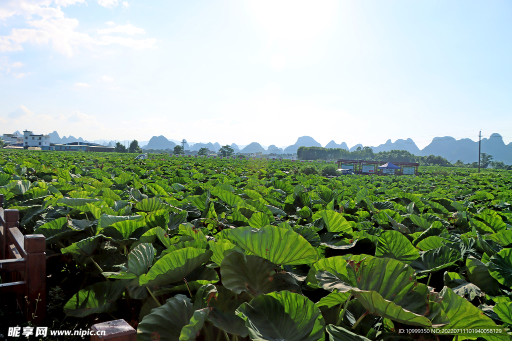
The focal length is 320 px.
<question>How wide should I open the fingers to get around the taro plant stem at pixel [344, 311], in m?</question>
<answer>Approx. 0.035 m</answer>
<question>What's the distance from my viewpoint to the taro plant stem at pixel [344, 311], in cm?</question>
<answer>Approx. 149.3 cm</answer>
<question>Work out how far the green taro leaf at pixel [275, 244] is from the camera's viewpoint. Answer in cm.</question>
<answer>Approx. 166.1 cm</answer>
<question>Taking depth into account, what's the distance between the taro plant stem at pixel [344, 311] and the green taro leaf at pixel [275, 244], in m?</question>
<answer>Approx. 0.449 m</answer>
